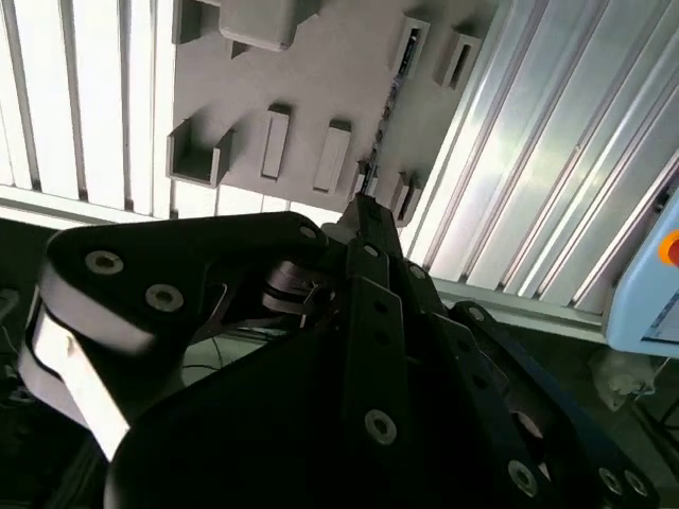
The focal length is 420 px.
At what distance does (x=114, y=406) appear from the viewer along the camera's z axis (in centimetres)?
6.6

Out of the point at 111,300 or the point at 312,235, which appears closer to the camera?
the point at 111,300

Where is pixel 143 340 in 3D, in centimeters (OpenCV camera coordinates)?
(-3.2, 1.5, 6.8)

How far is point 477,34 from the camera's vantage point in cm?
28.7

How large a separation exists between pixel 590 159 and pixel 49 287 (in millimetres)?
380

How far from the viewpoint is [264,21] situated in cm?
16.4

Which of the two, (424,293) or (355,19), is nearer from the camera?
(424,293)

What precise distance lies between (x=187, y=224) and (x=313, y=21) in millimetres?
245

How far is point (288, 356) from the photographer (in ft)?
0.259

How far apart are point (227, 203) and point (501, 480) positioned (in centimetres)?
34.0

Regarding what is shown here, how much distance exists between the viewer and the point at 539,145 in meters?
0.335

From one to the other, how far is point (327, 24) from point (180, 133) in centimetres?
13.1

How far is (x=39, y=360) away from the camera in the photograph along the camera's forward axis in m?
0.083

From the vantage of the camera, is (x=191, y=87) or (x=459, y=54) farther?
(x=191, y=87)

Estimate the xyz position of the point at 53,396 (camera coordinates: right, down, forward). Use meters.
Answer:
(-0.058, 0.030, 0.085)

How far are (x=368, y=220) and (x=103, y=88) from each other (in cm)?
28.1

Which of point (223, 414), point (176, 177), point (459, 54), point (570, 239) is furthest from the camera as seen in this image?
point (570, 239)

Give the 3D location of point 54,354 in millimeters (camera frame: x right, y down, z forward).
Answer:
(-53, 19, 78)

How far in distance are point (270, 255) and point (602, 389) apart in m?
1.649

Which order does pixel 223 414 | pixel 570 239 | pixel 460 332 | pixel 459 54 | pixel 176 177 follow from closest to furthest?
pixel 223 414 < pixel 460 332 < pixel 459 54 < pixel 176 177 < pixel 570 239

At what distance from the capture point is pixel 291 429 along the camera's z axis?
0.065m

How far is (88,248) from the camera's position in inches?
2.98

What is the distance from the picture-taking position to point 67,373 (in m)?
0.076
